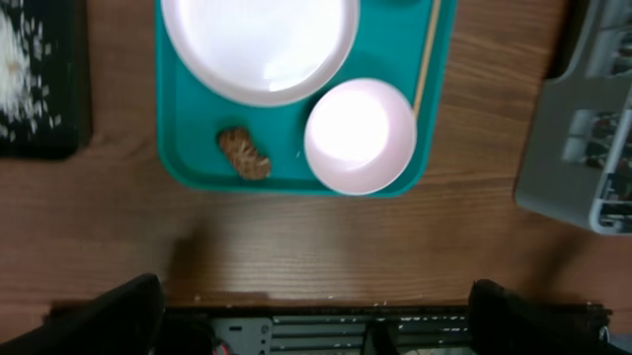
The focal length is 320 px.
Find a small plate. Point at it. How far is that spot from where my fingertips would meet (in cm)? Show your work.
Where the fingertips would meet: at (313, 291), depth ≈ 9.5 cm
Small plate: at (264, 49), depth ≈ 32.7 cm
Ahead = object depth − fingertip depth = 32.7 − 9.5 = 23.2 cm
Right of the fingertips ≈ -5.3 cm
Down from the fingertips ≈ -16.5 cm
Straight-line distance = √(ahead² + right² + down²) = √(23.2² + (-5.3)² + (-16.5)²) = 29.0 cm
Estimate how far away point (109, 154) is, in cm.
33.2
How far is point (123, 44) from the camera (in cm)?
30.9
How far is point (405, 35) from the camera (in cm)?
35.7
